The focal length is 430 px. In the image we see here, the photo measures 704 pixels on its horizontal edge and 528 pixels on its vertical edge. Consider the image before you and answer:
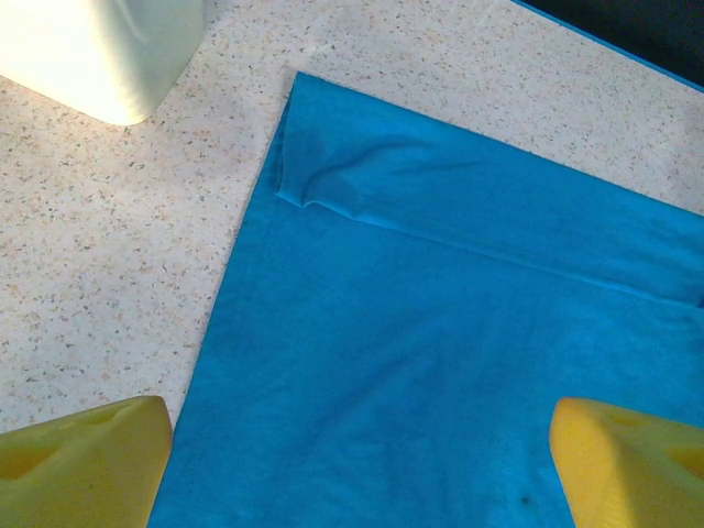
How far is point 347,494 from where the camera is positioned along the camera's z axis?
0.885 ft

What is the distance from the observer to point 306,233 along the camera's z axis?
0.308 meters

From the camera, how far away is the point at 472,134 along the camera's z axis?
0.367m

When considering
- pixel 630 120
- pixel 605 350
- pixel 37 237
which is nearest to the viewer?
pixel 37 237

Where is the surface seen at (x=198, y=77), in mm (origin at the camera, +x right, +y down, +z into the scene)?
(-115, -140, 319)

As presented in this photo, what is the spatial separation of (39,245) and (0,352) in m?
0.066

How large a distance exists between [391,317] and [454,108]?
19.5 centimetres

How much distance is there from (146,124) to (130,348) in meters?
0.155

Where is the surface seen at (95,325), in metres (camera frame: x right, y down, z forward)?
(-0.158, 0.038, 0.261)

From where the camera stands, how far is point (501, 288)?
0.335 m

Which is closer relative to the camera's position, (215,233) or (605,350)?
(215,233)

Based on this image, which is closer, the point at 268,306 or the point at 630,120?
the point at 268,306

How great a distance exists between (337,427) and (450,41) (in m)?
0.345

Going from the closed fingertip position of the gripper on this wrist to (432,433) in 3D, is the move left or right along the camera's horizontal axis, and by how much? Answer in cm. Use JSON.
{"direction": "right", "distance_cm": 5.4}

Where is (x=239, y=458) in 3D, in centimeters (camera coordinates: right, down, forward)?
(-6.9, 11.9, 26.0)

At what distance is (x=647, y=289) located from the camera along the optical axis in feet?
1.207

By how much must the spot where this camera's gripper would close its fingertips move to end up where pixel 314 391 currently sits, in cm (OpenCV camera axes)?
(-2.6, 5.0, 18.8)

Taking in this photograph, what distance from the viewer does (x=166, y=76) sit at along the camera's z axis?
295 mm

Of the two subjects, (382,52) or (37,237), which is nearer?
(37,237)

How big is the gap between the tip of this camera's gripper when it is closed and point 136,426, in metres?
0.044

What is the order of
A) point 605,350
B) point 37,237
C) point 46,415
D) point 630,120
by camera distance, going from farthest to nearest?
point 630,120
point 605,350
point 37,237
point 46,415

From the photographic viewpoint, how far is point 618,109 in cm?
42.1

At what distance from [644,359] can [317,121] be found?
328mm

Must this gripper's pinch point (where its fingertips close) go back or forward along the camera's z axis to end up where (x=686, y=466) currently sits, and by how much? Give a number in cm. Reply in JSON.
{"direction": "back", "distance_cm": 2.4}

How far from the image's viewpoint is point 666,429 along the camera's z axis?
0.073m

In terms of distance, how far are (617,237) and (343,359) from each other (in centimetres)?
27.0

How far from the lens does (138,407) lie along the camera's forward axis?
0.083 meters
